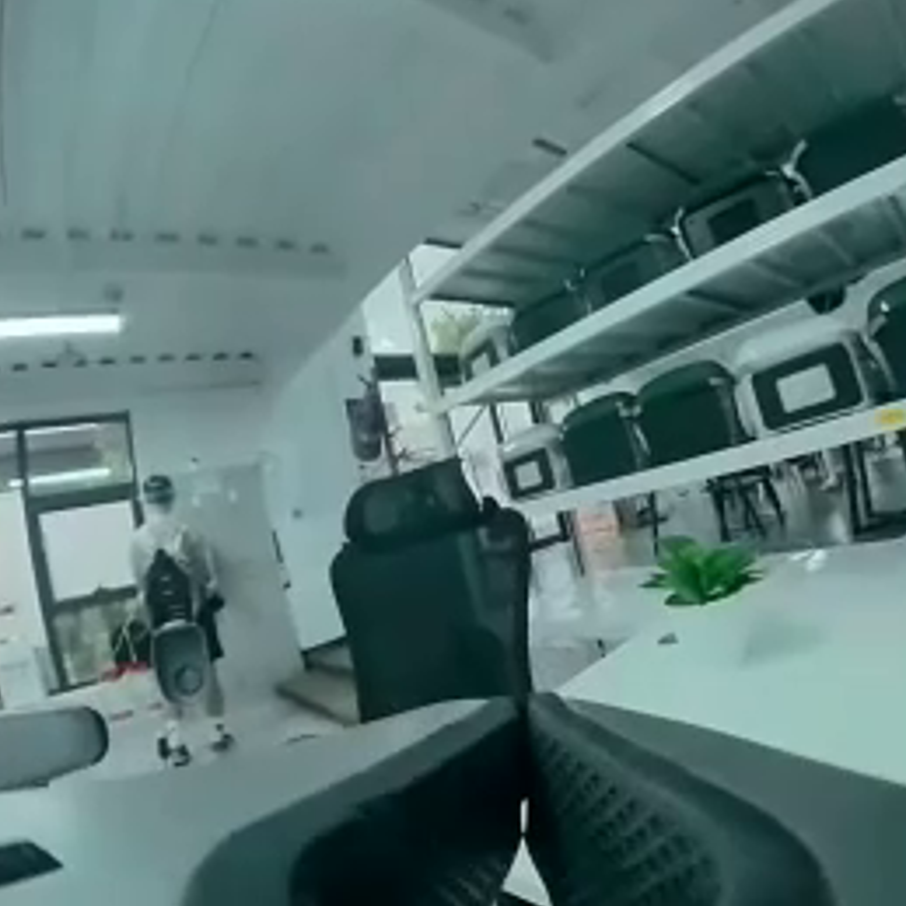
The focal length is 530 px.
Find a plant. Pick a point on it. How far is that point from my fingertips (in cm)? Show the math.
Where the fingertips would meet: at (489, 682), depth ≈ 10.7 cm
Plant: at (694, 575), depth ≈ 65.4 cm
Forward = object depth − fingertip depth = 65.4 − 10.7 = 54.7 cm
Right of the fingertips ≈ 22.9 cm
Down from the fingertips ≈ 13.1 cm
Total distance = √(forward² + right² + down²) = √(54.7² + 22.9² + 13.1²) = 60.7 cm
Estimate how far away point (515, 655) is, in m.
1.090
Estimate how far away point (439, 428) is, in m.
1.908
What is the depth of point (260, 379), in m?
4.788
